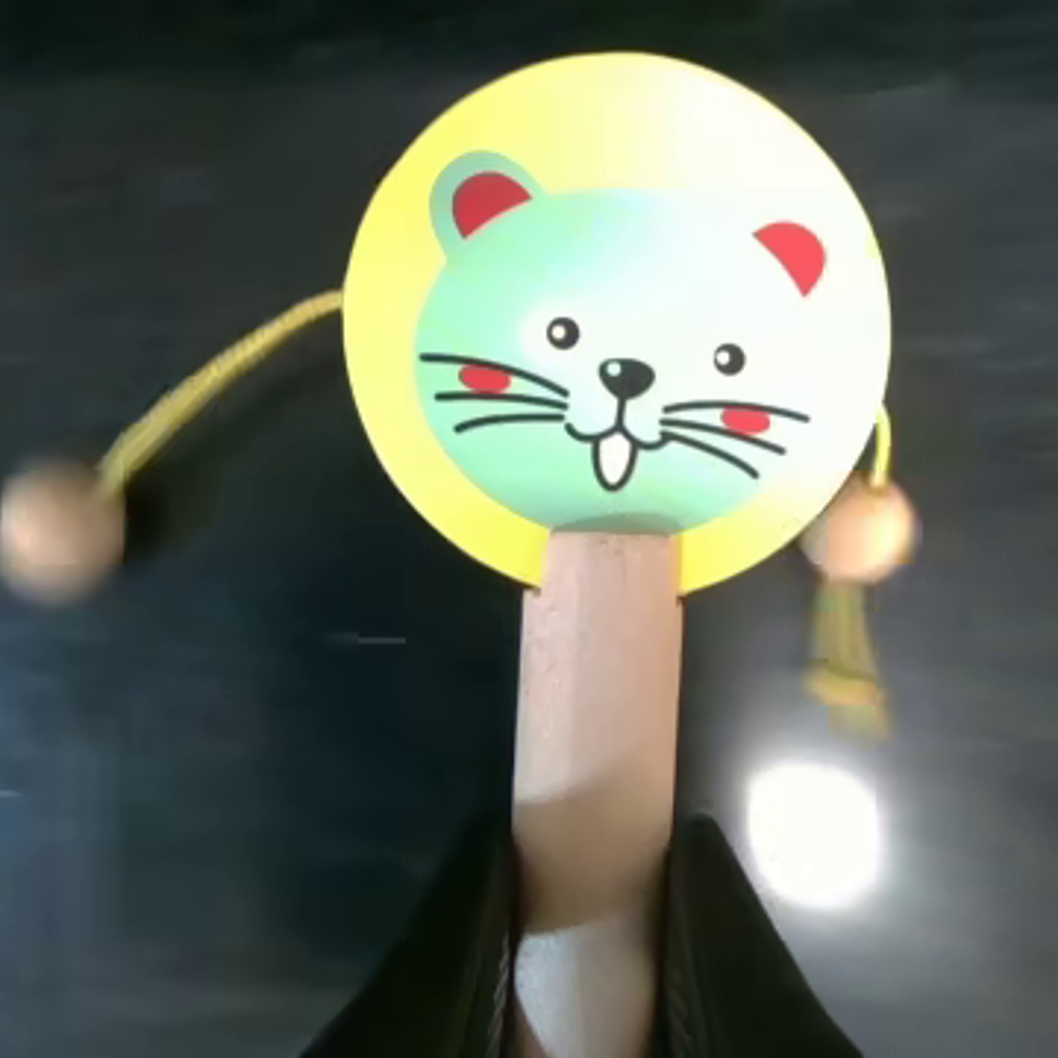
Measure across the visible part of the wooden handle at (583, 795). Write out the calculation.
Physical span: about 1.4 cm
Edges: (516, 792), (672, 800)
Span in pixels = sqrt((672 - 516)^2 + (800 - 792)^2) = 156 px
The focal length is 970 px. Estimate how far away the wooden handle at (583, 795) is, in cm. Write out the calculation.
Depth = focal length * physical span / span in pixels = 970 * 1.4 / 156 = 8.7 cm
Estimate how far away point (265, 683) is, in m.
0.107
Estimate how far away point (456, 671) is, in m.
0.109
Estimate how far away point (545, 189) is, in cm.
8.7
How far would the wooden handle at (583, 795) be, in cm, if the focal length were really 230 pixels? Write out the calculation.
Depth = focal length * physical span / span in pixels = 230 * 1.4 / 156 = 2.1 cm
